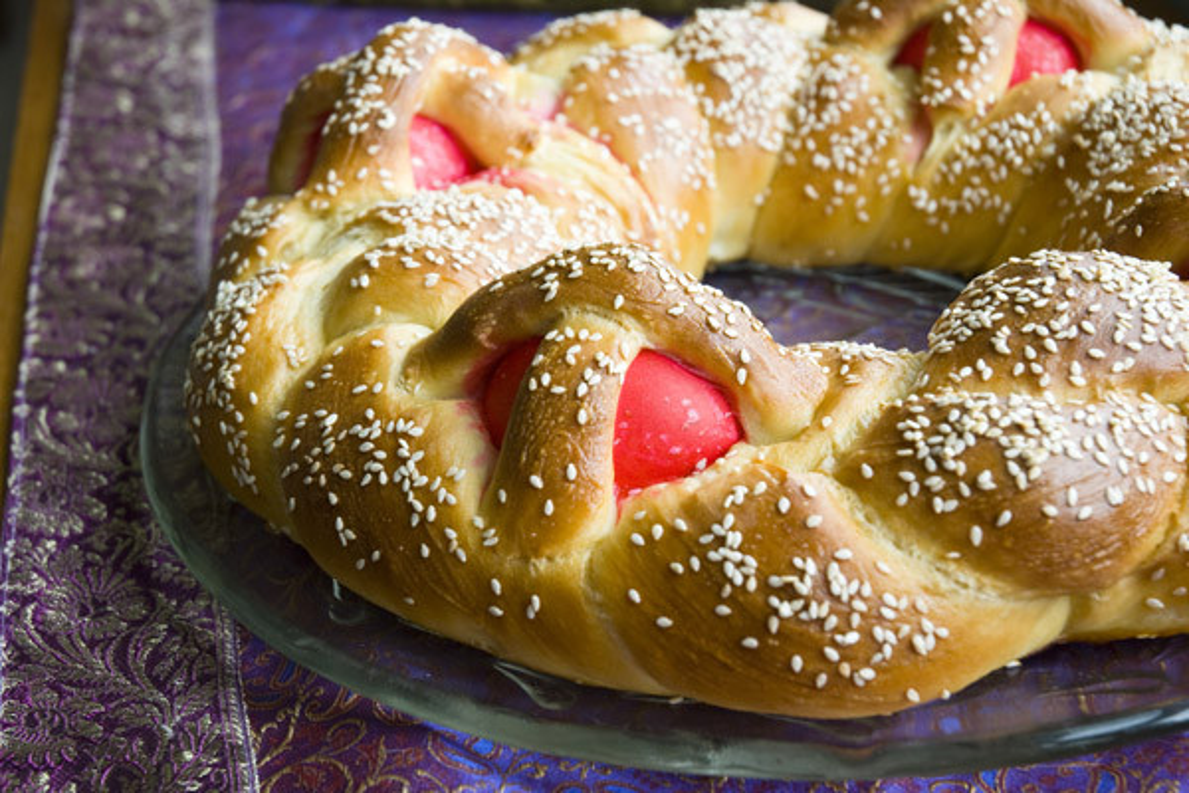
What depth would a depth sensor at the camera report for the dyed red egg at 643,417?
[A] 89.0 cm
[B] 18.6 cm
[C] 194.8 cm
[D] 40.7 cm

D

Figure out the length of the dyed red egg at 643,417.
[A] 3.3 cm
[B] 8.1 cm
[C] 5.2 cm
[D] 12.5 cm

C

